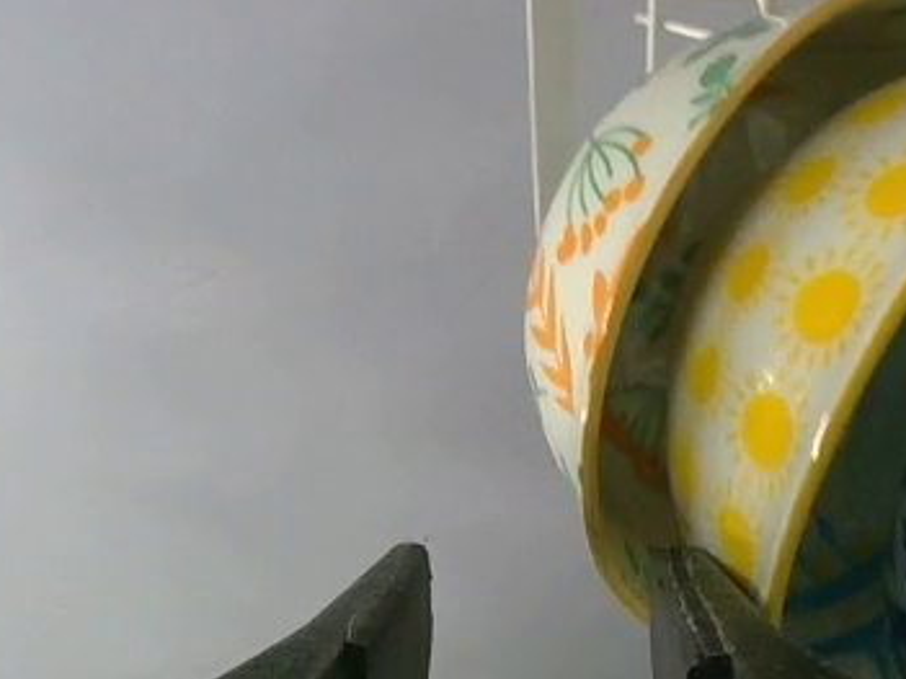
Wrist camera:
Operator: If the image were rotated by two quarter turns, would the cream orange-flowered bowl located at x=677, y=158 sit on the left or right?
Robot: left
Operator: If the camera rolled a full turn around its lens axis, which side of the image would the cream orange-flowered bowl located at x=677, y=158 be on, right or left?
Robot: right
